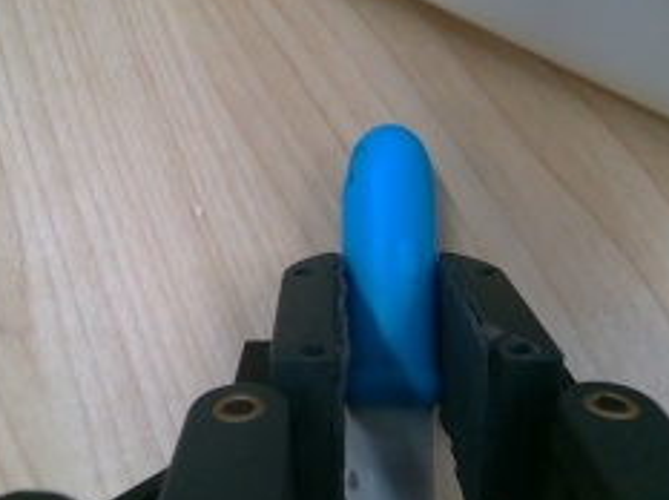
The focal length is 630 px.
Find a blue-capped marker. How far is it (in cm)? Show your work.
Position in the image: (386, 188)
Edges: (346, 265), (435, 263)
Apparent span = √((435 − 346)² + (265 − 263)²) = 89 px
Actual span ≈ 1.3 cm
Distance from the camera = focal length × actual span / apparent span = 630 × 1.3 / 89 = 9.2 cm
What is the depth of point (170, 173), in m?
0.120
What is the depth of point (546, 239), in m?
0.118
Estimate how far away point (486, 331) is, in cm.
7.5
